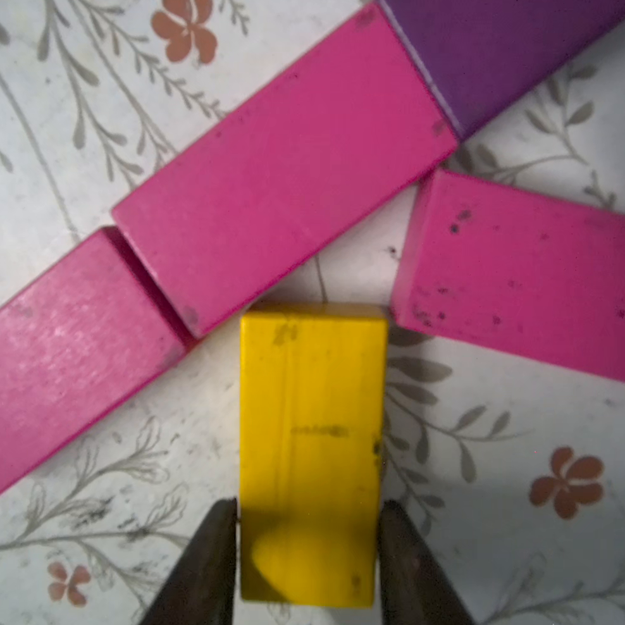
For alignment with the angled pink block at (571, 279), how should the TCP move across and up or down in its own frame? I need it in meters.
Right 0.048 m; up 0.053 m
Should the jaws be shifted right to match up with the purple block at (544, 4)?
Yes
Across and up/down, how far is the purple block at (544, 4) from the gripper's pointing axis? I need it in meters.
Right 0.040 m; up 0.095 m
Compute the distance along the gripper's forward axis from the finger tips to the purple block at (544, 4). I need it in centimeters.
Around 2.4 cm
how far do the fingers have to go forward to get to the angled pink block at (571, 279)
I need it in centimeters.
Around 1.0 cm
